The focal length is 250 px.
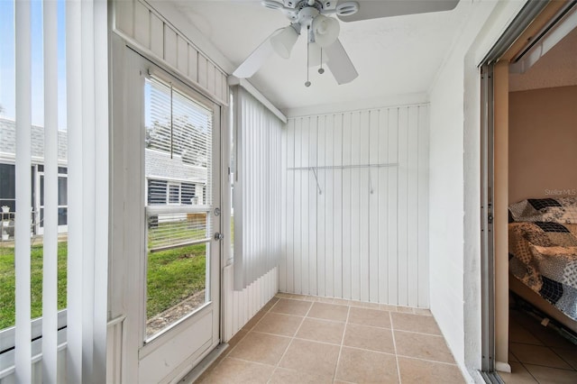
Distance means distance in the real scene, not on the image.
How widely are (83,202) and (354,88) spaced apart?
2.55 m

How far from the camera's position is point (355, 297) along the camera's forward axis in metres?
2.99

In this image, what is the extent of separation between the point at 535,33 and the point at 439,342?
2.29 metres

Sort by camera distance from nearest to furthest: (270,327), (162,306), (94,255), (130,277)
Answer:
(94,255) < (130,277) < (162,306) < (270,327)

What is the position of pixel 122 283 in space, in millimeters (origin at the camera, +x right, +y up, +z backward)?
(-856, -471, -1269)

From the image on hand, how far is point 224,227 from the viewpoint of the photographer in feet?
6.95

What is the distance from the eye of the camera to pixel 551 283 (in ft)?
5.34

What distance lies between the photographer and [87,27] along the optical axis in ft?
3.60

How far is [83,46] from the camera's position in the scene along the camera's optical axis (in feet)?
3.59

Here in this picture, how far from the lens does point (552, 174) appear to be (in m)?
2.40

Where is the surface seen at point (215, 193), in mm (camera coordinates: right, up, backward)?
(-598, -11, -2033)

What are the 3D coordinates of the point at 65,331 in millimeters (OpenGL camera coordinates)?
(-990, -618, -1094)

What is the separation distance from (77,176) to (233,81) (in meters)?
1.45

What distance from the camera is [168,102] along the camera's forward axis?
159cm

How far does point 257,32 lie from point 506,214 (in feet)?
6.90

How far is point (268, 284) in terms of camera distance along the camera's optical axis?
3.00 metres

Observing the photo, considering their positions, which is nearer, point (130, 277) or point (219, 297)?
point (130, 277)

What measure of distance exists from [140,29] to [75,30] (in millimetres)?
384

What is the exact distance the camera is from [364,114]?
299 centimetres

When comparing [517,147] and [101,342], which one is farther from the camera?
[517,147]

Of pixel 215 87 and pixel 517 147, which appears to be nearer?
pixel 215 87

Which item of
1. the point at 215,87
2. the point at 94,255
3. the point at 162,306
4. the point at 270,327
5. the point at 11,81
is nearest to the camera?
the point at 11,81

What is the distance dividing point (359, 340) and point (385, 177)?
1.74 metres
